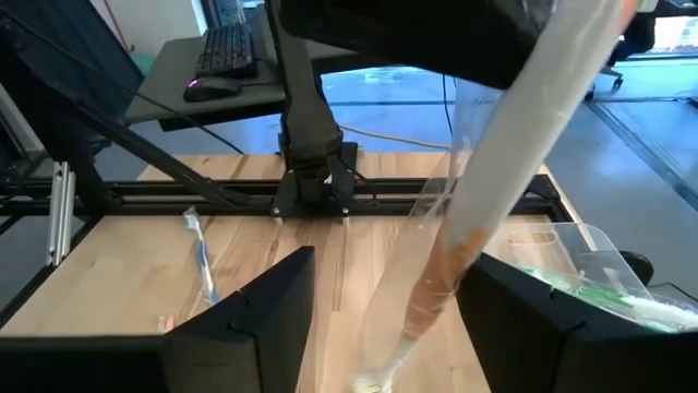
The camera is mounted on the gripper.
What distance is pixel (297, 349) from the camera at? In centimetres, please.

about 8.2 centimetres

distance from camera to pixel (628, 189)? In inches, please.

about 75.9 inches

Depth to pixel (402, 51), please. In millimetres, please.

about 88 millimetres

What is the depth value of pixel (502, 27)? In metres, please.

about 0.068 metres

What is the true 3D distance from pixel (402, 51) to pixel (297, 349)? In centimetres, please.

about 7.7 centimetres

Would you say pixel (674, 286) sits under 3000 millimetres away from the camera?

yes

